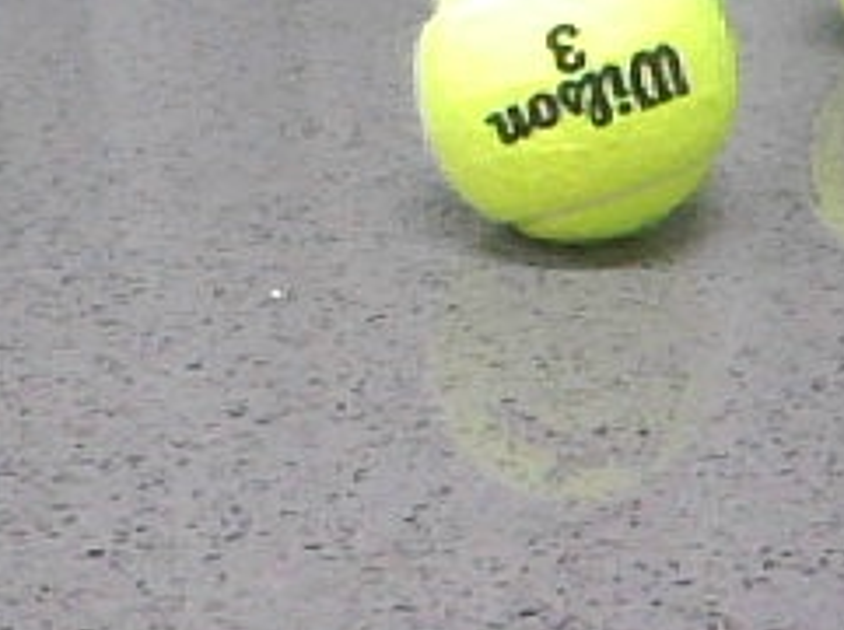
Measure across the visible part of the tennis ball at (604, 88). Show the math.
True size ≈ 6.3 cm
Edge pixels: (431, 16), (722, 137)
Size in the image = √((722 - 431)² + (137 - 16)²) = 315 px
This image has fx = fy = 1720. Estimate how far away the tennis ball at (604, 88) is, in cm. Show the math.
Depth = focal length · true size / size in the image = 1720 · 6.3 / 315 = 34.4 cm
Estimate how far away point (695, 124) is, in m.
0.343
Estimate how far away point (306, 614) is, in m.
0.244
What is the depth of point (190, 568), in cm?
25.4
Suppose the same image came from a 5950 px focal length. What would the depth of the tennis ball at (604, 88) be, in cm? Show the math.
Depth = focal length · true size / size in the image = 5950 · 6.3 / 315 = 119.0 cm
